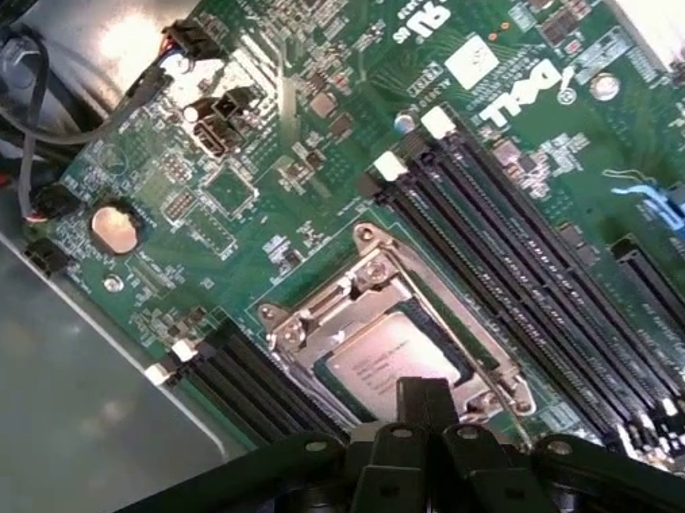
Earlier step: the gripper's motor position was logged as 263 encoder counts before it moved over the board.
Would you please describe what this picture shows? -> The picture shows a close view from above of a green Dell computer motherboard, with a black gripper positioned over its processor socket.
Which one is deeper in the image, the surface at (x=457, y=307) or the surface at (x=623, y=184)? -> the surface at (x=457, y=307)
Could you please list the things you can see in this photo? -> I can see a green circuit board with a processor in a metal socket, black memory slots, a round coin-like battery, some cables, a grey metal surface and a black gripper.
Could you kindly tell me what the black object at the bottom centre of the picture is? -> It is the black gripper, reaching up into view from the bottom edge.
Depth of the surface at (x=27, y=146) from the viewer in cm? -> approximately 18.7 cm
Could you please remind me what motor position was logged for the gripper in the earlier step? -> The logged motor position was 263 encoder counts.
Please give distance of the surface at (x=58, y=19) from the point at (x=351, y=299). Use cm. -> approximately 15.5 cm
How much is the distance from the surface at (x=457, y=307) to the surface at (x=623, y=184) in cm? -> approximately 7.1 cm
